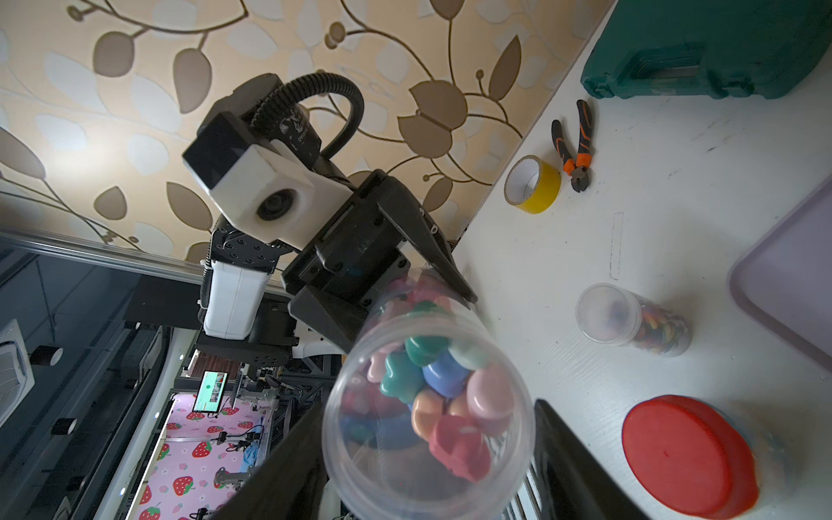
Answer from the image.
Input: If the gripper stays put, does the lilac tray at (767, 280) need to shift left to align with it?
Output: Yep
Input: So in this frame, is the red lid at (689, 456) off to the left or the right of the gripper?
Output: right
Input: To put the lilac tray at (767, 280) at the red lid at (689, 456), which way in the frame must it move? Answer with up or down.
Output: down
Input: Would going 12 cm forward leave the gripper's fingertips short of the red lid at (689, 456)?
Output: Nope
